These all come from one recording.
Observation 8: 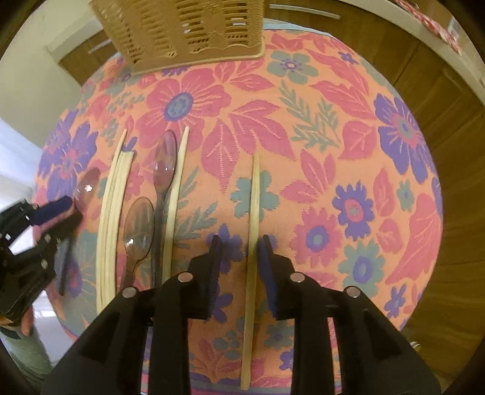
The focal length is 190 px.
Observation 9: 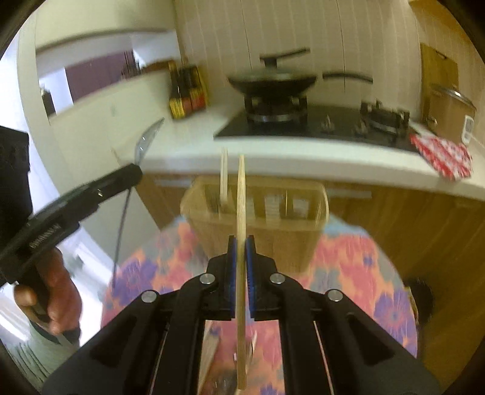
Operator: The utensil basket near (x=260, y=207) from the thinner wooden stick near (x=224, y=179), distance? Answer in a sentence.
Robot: Going straight from the utensil basket near (x=260, y=207) to the thinner wooden stick near (x=224, y=179) covers 74 millimeters.
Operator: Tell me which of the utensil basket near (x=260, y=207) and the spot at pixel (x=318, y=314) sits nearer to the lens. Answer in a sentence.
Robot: Between the utensil basket near (x=260, y=207) and the spot at pixel (x=318, y=314), the one closer to the camera is the spot at pixel (x=318, y=314).
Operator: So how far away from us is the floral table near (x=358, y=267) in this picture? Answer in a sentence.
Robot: Judging by eye, the floral table near (x=358, y=267) is 271 millimeters from the camera.
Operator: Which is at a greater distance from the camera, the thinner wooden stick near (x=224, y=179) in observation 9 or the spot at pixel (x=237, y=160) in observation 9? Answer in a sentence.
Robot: As for the thinner wooden stick near (x=224, y=179) in observation 9 and the spot at pixel (x=237, y=160) in observation 9, the farther away is the spot at pixel (x=237, y=160) in observation 9.
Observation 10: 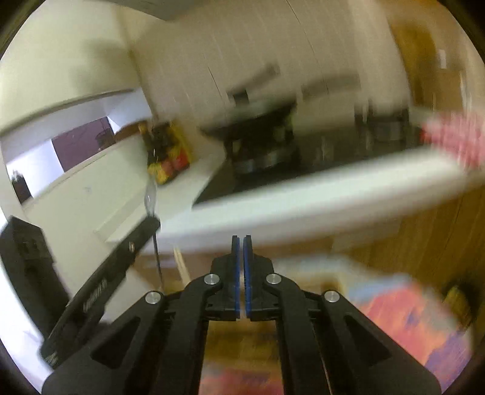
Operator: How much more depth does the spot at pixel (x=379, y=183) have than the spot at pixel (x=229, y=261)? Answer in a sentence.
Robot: The depth of the spot at pixel (x=379, y=183) exceeds that of the spot at pixel (x=229, y=261) by 141 millimeters.
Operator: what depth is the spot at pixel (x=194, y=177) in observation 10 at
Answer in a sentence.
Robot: The depth of the spot at pixel (x=194, y=177) in observation 10 is 650 millimeters.
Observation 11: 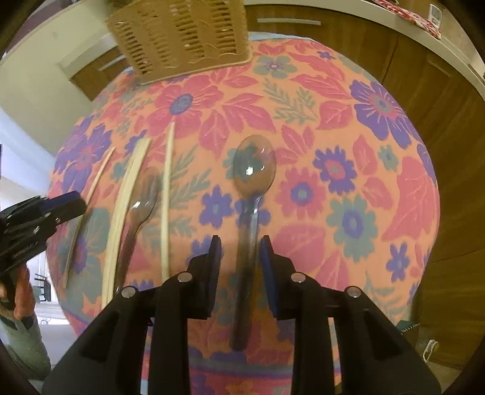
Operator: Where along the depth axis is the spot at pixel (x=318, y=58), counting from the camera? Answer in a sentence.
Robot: Seen from the camera, the spot at pixel (x=318, y=58) lies at a depth of 205 millimeters.
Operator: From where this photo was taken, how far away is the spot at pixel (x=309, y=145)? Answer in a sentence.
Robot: Along the camera's viewing axis, the spot at pixel (x=309, y=145) is 155 millimeters out.
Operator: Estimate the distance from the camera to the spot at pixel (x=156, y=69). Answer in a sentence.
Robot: The estimated depth of the spot at pixel (x=156, y=69) from the camera is 209 millimeters.
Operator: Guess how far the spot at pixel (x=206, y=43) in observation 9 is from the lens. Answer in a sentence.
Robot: Seen from the camera, the spot at pixel (x=206, y=43) in observation 9 lies at a depth of 694 millimeters.
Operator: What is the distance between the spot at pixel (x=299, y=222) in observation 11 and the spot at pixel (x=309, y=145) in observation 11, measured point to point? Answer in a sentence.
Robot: The distance from the spot at pixel (x=299, y=222) in observation 11 to the spot at pixel (x=309, y=145) in observation 11 is 71 millimeters.
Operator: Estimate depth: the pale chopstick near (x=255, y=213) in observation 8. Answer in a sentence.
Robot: The distance from the camera to the pale chopstick near (x=255, y=213) in observation 8 is 133 millimeters.
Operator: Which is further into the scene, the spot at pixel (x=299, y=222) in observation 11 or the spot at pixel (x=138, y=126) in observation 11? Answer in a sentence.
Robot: Given the spot at pixel (x=299, y=222) in observation 11 and the spot at pixel (x=138, y=126) in observation 11, the farther one from the lens is the spot at pixel (x=138, y=126) in observation 11.
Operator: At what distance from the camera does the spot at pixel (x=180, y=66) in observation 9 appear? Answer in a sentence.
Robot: The distance between the lens and the spot at pixel (x=180, y=66) in observation 9 is 676 millimeters.
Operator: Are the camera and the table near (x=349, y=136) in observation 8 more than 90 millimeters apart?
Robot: yes
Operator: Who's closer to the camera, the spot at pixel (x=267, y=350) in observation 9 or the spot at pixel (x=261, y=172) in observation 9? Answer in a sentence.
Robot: When the spot at pixel (x=267, y=350) in observation 9 and the spot at pixel (x=261, y=172) in observation 9 are compared by distance to the camera, the closer is the spot at pixel (x=267, y=350) in observation 9.
